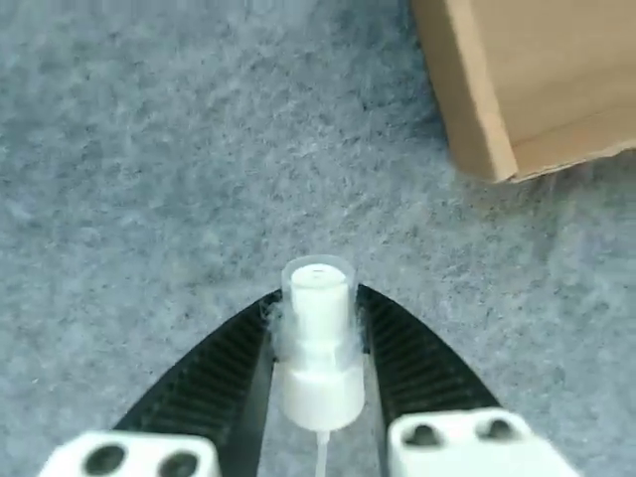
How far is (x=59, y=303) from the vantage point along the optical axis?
17.0cm

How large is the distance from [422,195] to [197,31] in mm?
92

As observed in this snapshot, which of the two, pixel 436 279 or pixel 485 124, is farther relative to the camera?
pixel 436 279

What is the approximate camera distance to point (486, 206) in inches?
6.12

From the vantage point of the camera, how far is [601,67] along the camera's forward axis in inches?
5.59

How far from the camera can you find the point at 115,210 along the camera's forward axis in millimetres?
160

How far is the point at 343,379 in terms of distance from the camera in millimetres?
124

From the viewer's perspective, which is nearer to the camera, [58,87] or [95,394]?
[58,87]

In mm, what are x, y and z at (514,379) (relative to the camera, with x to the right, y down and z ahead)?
(75, 54, 172)

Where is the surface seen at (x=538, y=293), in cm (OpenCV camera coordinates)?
(8.0, 2.0, 16.3)

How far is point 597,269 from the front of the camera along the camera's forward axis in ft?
0.52

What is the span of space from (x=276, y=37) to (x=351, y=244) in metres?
0.07

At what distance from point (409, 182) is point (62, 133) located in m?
0.12

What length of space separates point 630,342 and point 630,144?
0.09 metres

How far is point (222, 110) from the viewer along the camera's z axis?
150 millimetres

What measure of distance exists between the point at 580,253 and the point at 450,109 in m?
0.07

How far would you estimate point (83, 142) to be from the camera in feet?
0.51

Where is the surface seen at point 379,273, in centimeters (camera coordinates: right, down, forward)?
(2.3, 1.3, 16.3)

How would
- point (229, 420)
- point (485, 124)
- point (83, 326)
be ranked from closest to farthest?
1. point (229, 420)
2. point (485, 124)
3. point (83, 326)

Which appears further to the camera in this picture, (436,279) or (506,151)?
(436,279)

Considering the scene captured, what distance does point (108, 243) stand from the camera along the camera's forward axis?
0.537 feet

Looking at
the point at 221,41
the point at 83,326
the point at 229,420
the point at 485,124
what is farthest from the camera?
the point at 83,326

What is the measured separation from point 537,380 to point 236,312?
0.12 metres
